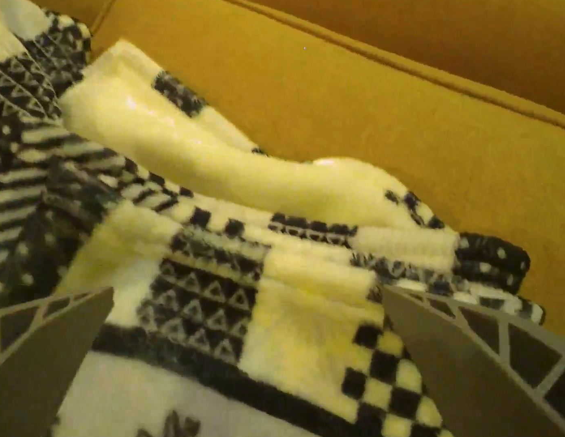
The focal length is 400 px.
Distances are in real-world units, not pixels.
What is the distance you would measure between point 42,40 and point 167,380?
0.252 metres

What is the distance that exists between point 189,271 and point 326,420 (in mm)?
82

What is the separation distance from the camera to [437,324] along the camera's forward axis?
92 millimetres

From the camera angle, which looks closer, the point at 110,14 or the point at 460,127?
the point at 460,127

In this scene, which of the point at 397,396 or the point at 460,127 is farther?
the point at 460,127

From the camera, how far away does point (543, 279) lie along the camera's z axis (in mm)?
228

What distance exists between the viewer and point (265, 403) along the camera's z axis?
0.158 metres

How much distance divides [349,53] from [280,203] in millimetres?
144

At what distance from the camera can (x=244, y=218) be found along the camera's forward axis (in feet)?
0.658

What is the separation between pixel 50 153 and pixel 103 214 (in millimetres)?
39

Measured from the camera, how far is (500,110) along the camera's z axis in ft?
0.887

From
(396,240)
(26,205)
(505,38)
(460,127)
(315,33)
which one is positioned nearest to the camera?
(26,205)

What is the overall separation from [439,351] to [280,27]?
272 millimetres

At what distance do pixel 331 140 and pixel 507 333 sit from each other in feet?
0.639

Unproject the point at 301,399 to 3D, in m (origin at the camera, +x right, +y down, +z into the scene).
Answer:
(0.008, 0.072, 0.157)

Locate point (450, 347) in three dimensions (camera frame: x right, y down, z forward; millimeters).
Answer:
(37, 29, 87)

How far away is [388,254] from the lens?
178mm

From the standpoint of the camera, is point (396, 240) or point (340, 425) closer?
point (340, 425)

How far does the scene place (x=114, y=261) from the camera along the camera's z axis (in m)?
0.158

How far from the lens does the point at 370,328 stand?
0.508ft

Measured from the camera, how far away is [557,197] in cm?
24.3

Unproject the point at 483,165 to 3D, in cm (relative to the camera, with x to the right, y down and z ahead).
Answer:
(13.0, -3.3, 25.3)

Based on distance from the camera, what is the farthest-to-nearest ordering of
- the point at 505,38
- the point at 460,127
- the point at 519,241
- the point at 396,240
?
the point at 505,38 → the point at 460,127 → the point at 519,241 → the point at 396,240
